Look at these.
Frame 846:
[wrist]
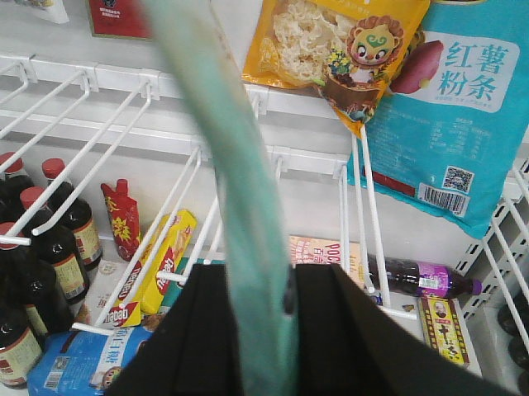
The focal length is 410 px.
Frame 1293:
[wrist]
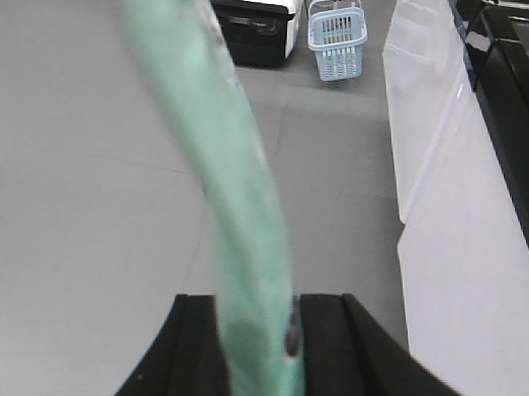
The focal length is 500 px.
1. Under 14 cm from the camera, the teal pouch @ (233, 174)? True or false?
True
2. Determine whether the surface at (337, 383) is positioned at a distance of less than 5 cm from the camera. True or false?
False
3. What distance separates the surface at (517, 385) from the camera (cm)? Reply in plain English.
About 55.2 cm from the camera.
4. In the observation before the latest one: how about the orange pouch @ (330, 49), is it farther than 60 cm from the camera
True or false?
False
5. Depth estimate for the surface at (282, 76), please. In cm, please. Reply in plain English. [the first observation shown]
It's about 49.2 cm away.
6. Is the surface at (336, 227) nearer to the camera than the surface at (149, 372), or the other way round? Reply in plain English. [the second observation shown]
The surface at (149, 372) is nearer the lens.
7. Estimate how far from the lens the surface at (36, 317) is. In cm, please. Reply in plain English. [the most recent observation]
121.6 cm, roughly.
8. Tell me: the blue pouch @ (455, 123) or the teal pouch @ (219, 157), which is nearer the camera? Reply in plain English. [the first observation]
The teal pouch is nearer.
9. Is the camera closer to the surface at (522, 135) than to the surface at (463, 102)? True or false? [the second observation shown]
True
